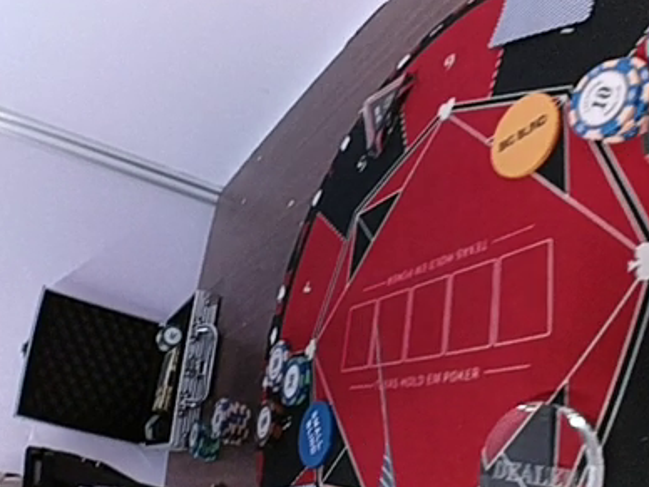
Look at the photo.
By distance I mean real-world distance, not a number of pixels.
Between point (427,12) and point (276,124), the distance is three hundred forty-five millimetres.
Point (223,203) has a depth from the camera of nine hundred eleven millimetres.
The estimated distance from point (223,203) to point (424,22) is five hundred thirty-six millimetres.
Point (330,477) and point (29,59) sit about seven hundred thirty-four millimetres from each other.
